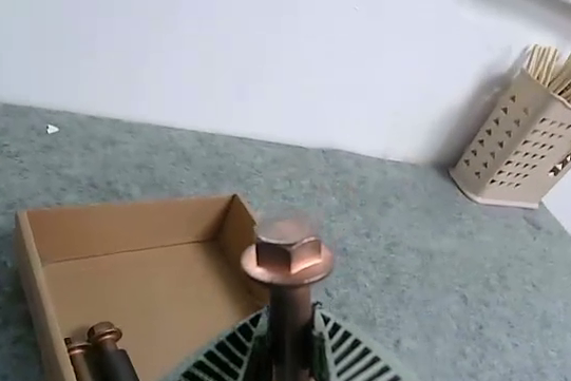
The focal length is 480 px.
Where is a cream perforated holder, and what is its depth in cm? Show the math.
Pixel: (521, 138)
Opposite edges: (485, 203), (565, 100)
Size in the image = sqrt((565 - 485)**2 + (203 - 100)**2) = 130 px
Actual size ~ 15.4 cm
Depth = focal length * actual size / size in the image = 480 * 15.4 / 130 = 56.9 cm
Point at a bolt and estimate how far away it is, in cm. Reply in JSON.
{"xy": [287, 274], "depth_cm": 10.8}
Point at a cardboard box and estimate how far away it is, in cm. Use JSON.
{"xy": [121, 226], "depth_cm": 32.4}
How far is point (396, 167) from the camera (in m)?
0.617
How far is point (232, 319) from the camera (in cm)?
34.1
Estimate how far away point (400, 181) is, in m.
0.596
